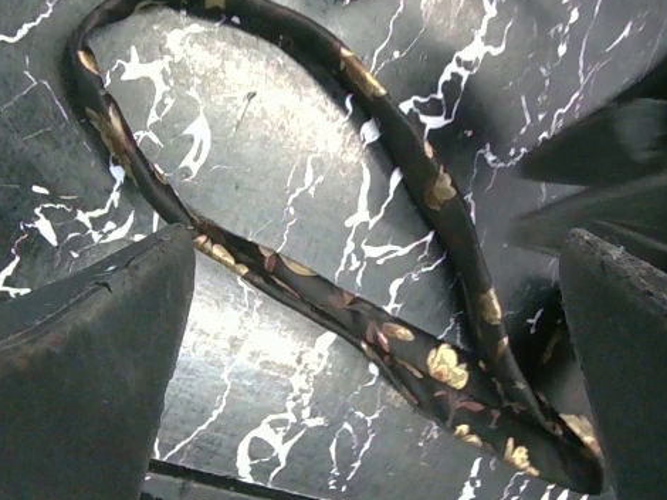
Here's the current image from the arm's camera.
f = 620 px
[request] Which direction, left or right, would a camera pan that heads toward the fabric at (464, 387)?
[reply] right
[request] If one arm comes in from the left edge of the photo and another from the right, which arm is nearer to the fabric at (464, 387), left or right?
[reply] right
